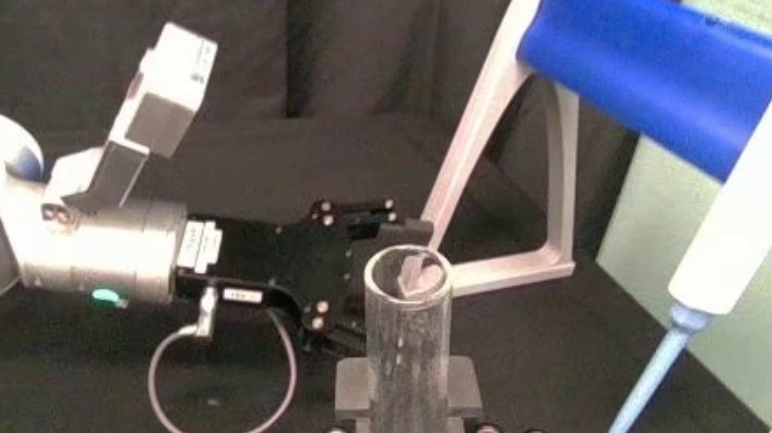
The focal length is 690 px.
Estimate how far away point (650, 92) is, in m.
0.376
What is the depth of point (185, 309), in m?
0.517
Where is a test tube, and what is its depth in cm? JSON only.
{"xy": [418, 309], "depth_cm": 12.5}
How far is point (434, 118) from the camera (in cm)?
88.1
